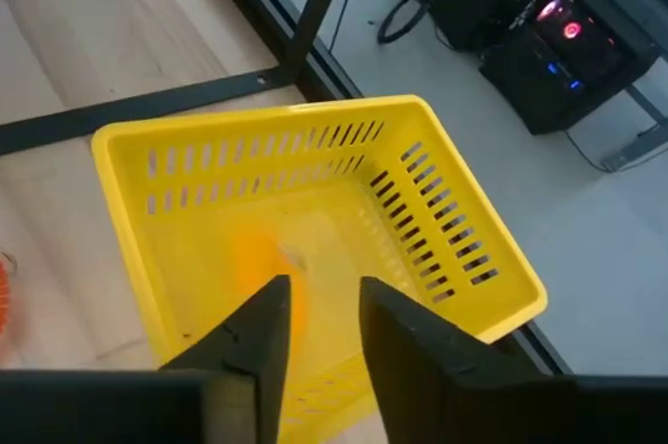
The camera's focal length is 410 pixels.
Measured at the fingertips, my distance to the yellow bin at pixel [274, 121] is 0.082 m.
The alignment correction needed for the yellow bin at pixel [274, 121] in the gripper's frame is 0.019 m left and 0.036 m up.
